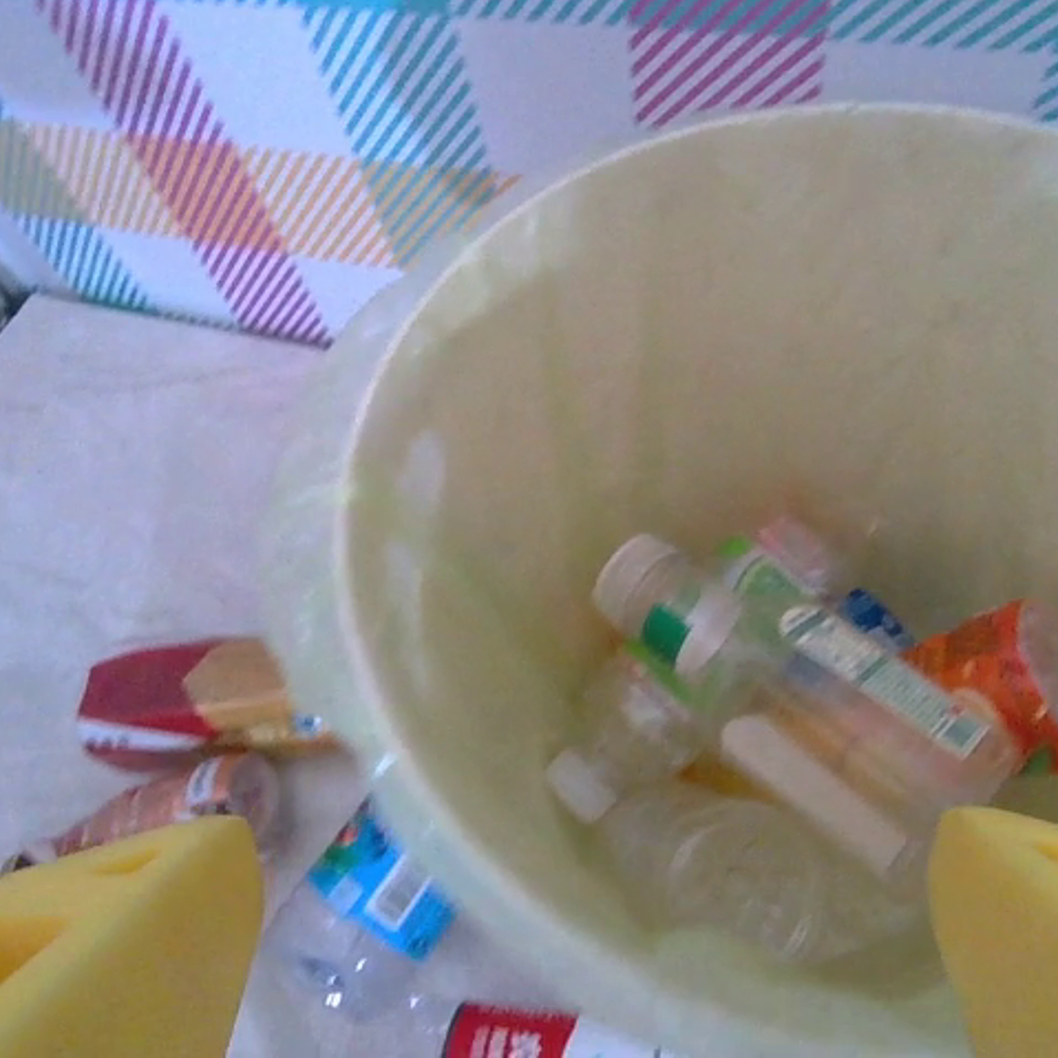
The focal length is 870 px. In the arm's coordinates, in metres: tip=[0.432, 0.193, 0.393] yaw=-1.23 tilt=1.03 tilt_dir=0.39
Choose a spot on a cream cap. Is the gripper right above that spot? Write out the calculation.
Cream cap: pixel (637, 575)
Spot straight below the gripper: (632, 950)
Error right in the image ≈ 0.001 m
Error up in the image ≈ 0.153 m
Image right, in the arm's axes = (cos(yaw), sin(yaw)) = (cos(-1.23), sin(-1.23)) = (0.334, -0.942)
Image up, in the arm's axes = (-sin(yaw), cos(yaw)) = (0.942, 0.334)
Move = error right · image right + error up · image up = 0.001 · (0.334, -0.942) + 0.153 · (0.942, 0.334) = (0.144, 0.050) m
Goal = tip + move = (0.432, 0.193) + (0.144, 0.050) = (0.576, 0.243) m
Distance to move = √(0.144² + 0.050²) = 0.152 m
Lined up (within 0.02 m)? 0.152 ≥ 0.02, so no
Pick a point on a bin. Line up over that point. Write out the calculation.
Bin: pixel (880, 330)
Spot straight below the gripper: (632, 950)
Error right in the image ≈ 0.097 m
Error up in the image ≈ 0.211 m
Image right, in the arm's axes = (cos(yaw), sin(yaw)) = (cos(-1.23), sin(-1.23)) = (0.334, -0.942)
Image up, in the arm's axes = (-sin(yaw), cos(yaw)) = (0.942, 0.334)
Move = error right · image right + error up · image up = 0.097 · (0.334, -0.942) + 0.211 · (0.942, 0.334) = (0.231, -0.021) m
Goal = tip + move = (0.432, 0.193) + (0.231, -0.021) = (0.663, 0.172) m
Distance to move = √(0.231² + (-0.021)²) = 0.232 m
Lined up already (within 0.02 m)? 0.232 ≥ 0.02, so no
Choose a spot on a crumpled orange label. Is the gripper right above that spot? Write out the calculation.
Crumpled orange label: pixel (1012, 683)
Spot straight below the gripper: (632, 950)
Error right in the image ≈ 0.132 m
Error up in the image ≈ 0.096 m
Image right, in the arm's axes = (cos(yaw), sin(yaw)) = (cos(-1.23), sin(-1.23)) = (0.334, -0.942)
Image up, in the arm's axes = (-sin(yaw), cos(yaw)) = (0.942, 0.334)
Move = error right · image right + error up · image up = 0.132 · (0.334, -0.942) + 0.096 · (0.942, 0.334) = (0.135, -0.092) m
Goal = tip + move = (0.432, 0.193) + (0.135, -0.092) = (0.567, 0.101) m
Distance to move = √(0.135² + (-0.092)²) = 0.163 m
Lined up (within 0.02 m)? 0.163 ≥ 0.02, so no
